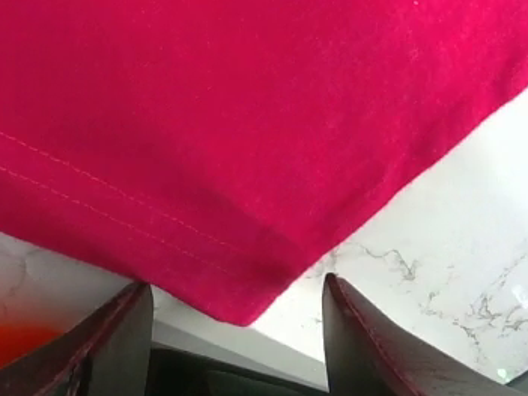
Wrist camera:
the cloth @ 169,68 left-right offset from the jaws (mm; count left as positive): 11
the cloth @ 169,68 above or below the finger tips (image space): above
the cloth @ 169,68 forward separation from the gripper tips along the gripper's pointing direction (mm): 8
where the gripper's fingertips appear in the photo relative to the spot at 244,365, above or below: above
